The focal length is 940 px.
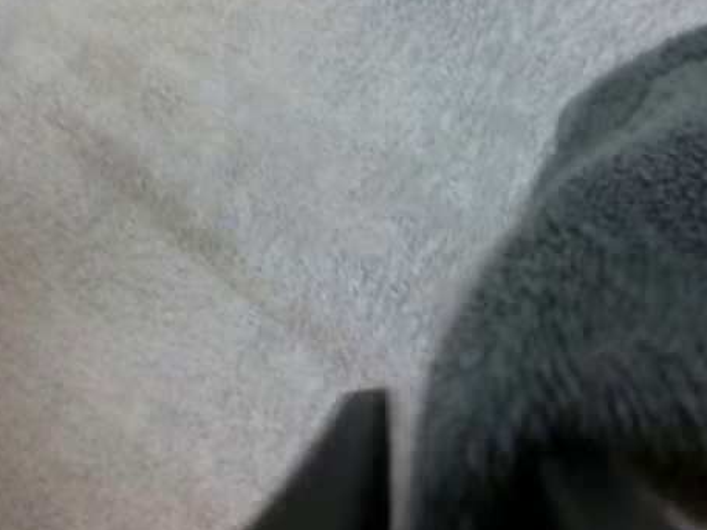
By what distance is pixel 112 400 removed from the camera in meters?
0.375

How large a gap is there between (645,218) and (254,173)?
240mm

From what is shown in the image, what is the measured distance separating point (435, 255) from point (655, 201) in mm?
182

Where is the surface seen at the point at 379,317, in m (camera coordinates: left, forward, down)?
(-0.009, 0.323, 0.018)

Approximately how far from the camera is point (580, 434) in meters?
0.103

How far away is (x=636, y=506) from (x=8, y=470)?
357 millimetres

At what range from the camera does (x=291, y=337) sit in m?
0.339

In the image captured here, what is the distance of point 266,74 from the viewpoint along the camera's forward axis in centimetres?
36.0

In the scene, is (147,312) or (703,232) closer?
(703,232)

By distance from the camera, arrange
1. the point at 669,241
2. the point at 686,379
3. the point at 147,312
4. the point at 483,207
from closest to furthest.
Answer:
the point at 686,379 < the point at 669,241 < the point at 483,207 < the point at 147,312

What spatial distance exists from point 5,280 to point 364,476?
0.355 m

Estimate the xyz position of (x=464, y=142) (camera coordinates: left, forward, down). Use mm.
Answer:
(-38, 316, -41)

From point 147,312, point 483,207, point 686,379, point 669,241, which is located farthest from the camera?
point 147,312

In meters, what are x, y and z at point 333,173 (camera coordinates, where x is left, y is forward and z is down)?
(0.007, 0.339, -0.033)

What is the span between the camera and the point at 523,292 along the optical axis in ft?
0.401

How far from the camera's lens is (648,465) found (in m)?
0.105

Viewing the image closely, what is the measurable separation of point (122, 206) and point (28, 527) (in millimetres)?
134

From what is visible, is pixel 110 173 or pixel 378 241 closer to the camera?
pixel 378 241

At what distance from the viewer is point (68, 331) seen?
1.282 ft

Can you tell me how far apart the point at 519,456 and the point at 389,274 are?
22.3 cm

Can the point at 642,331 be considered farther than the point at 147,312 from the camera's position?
No

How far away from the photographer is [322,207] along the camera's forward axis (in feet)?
1.114

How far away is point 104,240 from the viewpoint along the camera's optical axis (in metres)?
0.388
